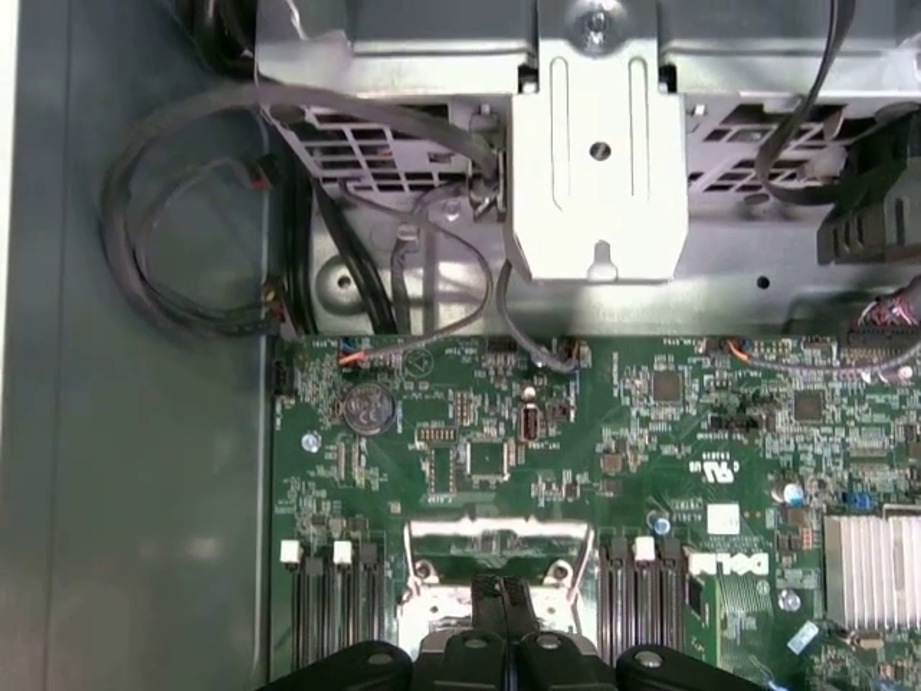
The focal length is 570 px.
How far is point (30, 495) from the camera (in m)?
0.109
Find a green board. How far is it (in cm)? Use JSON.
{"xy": [667, 431], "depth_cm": 23.3}
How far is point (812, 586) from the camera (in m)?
0.228
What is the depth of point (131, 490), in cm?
14.2
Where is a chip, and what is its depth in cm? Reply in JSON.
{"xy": [808, 402], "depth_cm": 23.2}
